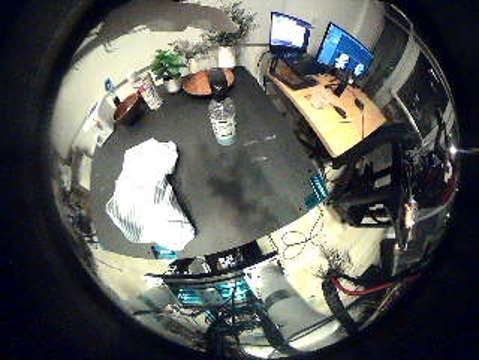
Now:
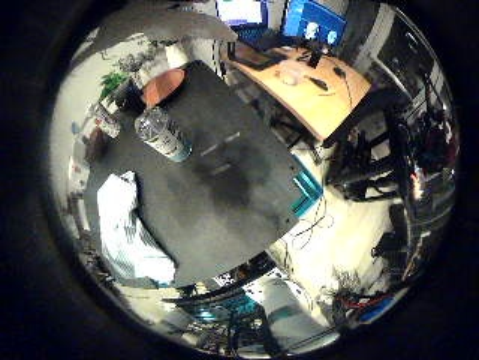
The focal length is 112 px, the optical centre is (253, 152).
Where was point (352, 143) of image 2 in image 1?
[359, 170]
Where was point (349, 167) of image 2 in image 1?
[352, 192]
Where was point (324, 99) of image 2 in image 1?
[341, 125]
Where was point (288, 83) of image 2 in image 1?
[314, 106]
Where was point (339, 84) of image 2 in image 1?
[356, 114]
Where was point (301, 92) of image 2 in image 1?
[324, 115]
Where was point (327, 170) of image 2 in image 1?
[330, 191]
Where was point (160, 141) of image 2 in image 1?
[226, 124]
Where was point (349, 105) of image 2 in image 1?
[362, 133]
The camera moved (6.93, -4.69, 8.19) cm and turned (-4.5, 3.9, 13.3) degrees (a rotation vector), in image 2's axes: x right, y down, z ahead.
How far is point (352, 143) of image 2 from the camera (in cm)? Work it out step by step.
Match in image 1: (359, 170)
Lens distortion: too large to triangulate
Depth by eye ≈ 102.4 cm
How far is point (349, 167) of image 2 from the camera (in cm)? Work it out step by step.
Match in image 1: (352, 192)
Lens distortion: too large to triangulate
Depth by eye ≈ 89.6 cm
